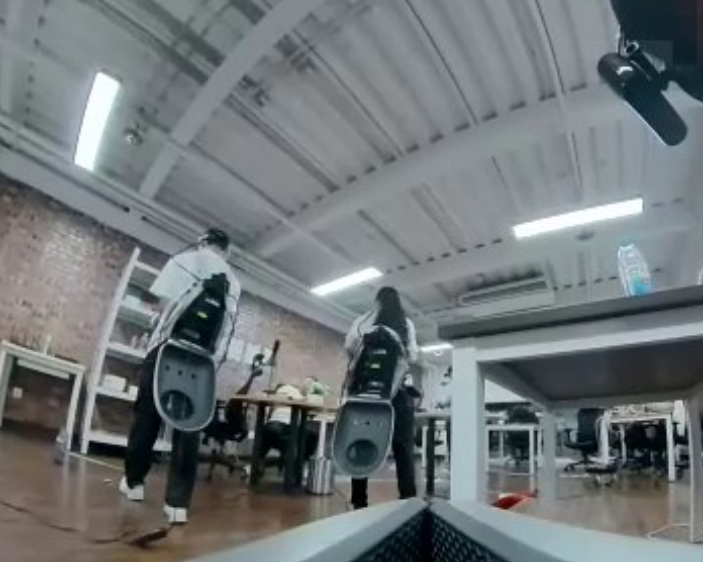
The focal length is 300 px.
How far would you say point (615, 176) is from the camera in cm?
229.9

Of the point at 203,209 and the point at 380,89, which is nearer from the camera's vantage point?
the point at 380,89

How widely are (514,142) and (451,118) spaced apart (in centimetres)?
55.6

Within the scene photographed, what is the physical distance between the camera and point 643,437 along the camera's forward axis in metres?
2.336

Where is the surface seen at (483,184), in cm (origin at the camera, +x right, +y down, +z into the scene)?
(127.7, -101.6, 289.1)

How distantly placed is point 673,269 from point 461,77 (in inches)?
161.38

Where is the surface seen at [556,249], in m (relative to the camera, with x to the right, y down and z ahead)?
(2.372, -0.469, 3.117)

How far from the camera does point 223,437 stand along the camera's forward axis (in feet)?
8.295

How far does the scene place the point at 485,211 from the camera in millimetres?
3204

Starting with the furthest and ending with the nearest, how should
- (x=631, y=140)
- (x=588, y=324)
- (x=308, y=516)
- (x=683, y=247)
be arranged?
(x=683, y=247) → (x=631, y=140) → (x=308, y=516) → (x=588, y=324)

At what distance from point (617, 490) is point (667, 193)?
310.9 cm

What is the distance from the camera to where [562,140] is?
7.201 ft

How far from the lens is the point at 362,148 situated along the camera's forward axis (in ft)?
9.217

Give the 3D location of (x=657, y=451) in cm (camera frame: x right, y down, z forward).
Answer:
(364.1, 195.4, 210.1)

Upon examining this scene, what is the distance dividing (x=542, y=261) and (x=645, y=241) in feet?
4.697

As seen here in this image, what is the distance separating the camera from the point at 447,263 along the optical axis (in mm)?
4016

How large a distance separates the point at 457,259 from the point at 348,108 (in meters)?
2.337

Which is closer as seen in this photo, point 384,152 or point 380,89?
point 380,89

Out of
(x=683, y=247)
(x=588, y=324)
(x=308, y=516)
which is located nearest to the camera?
(x=588, y=324)

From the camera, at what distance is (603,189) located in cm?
245.7

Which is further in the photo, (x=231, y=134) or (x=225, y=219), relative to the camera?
(x=225, y=219)

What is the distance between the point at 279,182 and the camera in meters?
3.355

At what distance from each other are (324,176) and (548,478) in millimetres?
3160
